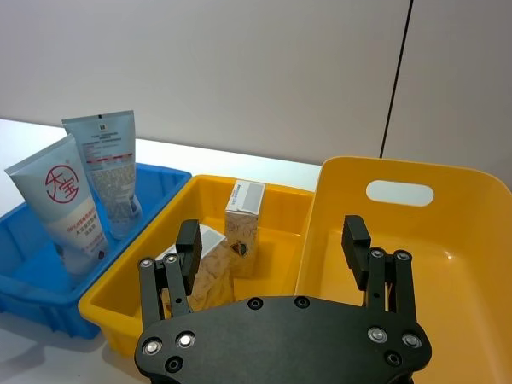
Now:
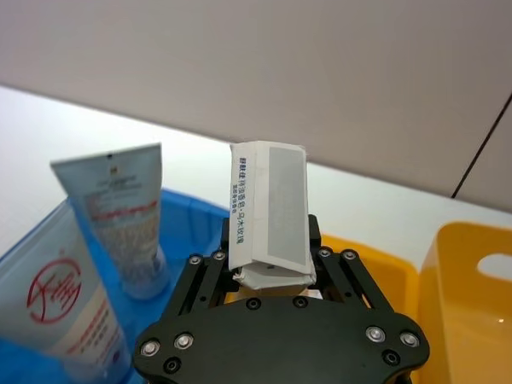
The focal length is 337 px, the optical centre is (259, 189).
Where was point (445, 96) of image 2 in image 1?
[342, 91]
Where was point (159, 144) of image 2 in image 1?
[132, 111]
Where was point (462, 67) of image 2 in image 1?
[347, 69]
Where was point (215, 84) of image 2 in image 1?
[185, 103]
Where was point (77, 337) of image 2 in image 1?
[74, 222]
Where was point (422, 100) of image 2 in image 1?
[328, 96]
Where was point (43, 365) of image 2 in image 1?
[50, 278]
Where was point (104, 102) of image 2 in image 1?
hidden
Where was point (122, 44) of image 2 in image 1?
[116, 81]
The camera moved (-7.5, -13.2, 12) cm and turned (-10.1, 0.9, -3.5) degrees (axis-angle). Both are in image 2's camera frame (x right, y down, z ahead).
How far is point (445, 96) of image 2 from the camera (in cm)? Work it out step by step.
In image 1: (342, 91)
Lens distortion: small
With the camera's turn undone = (342, 91) rotated by (10.1, -0.9, 3.5) degrees = (350, 29)
Parallax in x = 350 - 445 = -95 px
Pixels from centre = 350 - 259 = 91 px
Depth = (focal length * move right - pixels from centre * move ahead) / parallax = (337 * (-7.5) - 91 * 12) / (-95) = (-2527.5 - 1092) / (-95) = -3619.5 / (-95) = 38.1 cm
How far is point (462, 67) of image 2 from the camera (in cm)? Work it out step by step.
In image 1: (347, 69)
Lens distortion: small
With the camera's turn undone = (347, 69) rotated by (10.1, -0.9, 3.5) degrees = (358, 4)
Parallax in x = 358 - 462 = -104 px
Pixels from centre = 358 - 259 = 99 px
Depth = (focal length * move right - pixels from centre * move ahead) / parallax = (337 * (-7.5) - 99 * 12) / (-104) = (-2527.5 - 1188) / (-104) = -3715.5 / (-104) = 35.7 cm
